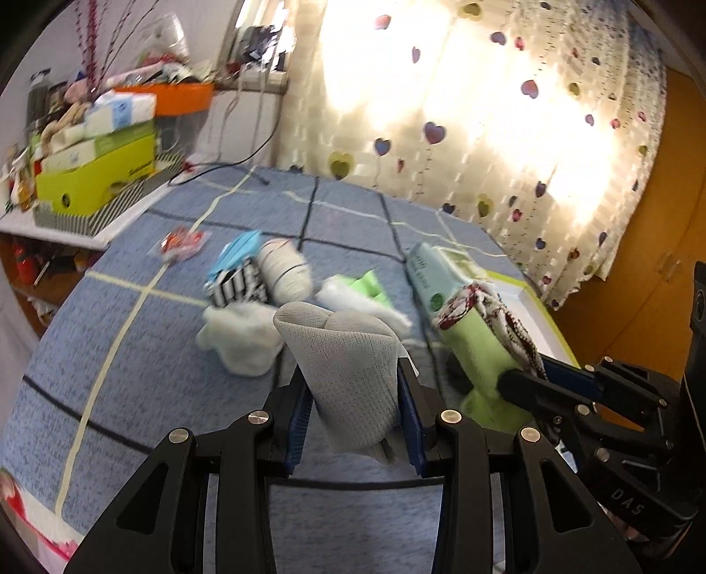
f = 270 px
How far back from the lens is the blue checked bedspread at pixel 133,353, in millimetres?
185 mm
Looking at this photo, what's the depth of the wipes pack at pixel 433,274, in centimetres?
34.9 cm
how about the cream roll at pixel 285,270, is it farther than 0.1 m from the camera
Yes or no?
yes
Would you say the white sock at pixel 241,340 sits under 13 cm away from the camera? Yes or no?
no
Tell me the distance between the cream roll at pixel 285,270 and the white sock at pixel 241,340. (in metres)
0.098 m
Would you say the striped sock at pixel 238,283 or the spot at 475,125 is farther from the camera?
the spot at 475,125
